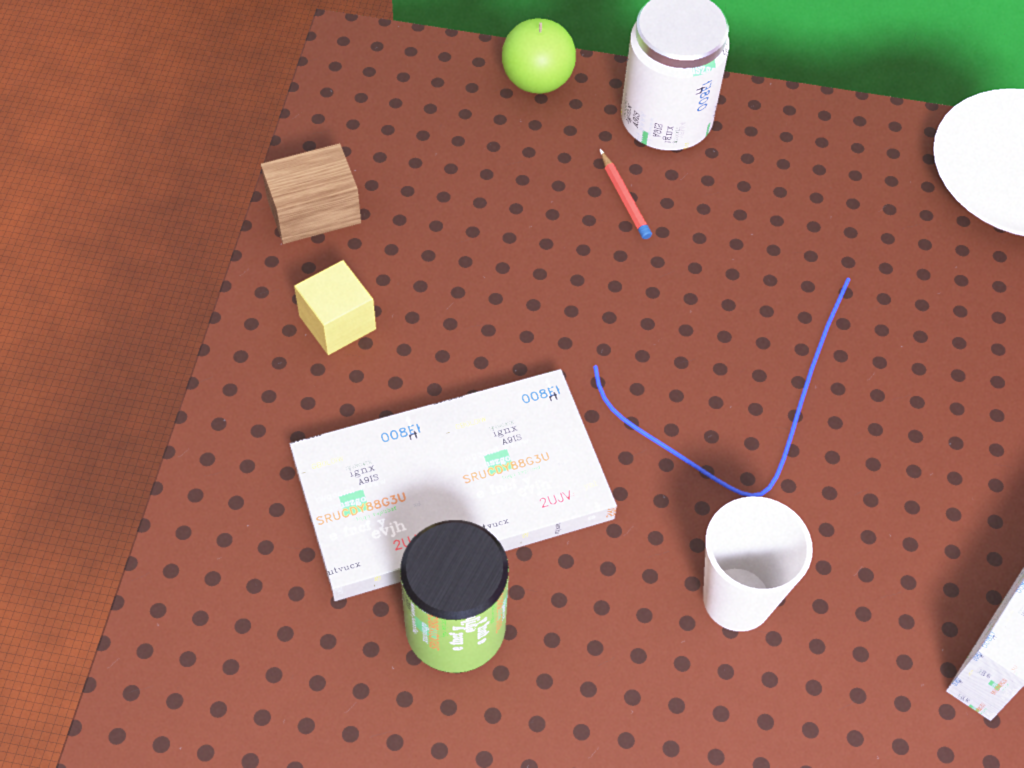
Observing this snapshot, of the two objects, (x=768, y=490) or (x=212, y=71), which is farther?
(x=212, y=71)

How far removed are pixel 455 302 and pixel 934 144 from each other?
1.471 ft

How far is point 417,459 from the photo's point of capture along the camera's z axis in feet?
3.802

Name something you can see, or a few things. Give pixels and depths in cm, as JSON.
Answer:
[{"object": "block", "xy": [311, 193], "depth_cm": 126.0}, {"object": "can", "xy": [454, 595], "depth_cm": 101.0}]

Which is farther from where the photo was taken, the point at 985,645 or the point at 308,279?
the point at 308,279

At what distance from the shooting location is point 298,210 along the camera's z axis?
1260 millimetres

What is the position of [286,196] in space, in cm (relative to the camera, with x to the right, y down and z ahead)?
(-18.9, -15.7, 125.8)

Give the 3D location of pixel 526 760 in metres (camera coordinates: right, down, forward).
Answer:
(0.010, 0.267, 1.065)

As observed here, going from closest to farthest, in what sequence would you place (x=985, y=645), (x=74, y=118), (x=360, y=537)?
(x=985, y=645) < (x=360, y=537) < (x=74, y=118)

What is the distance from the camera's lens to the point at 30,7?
2.696m

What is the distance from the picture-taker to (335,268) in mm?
1223

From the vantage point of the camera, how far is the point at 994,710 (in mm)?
1074

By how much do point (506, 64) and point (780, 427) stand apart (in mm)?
418

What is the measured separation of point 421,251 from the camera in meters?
1.290

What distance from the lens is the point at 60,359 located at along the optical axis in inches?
91.32

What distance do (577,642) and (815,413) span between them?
0.280 m

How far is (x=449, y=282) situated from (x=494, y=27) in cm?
68.8

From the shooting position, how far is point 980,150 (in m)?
1.359
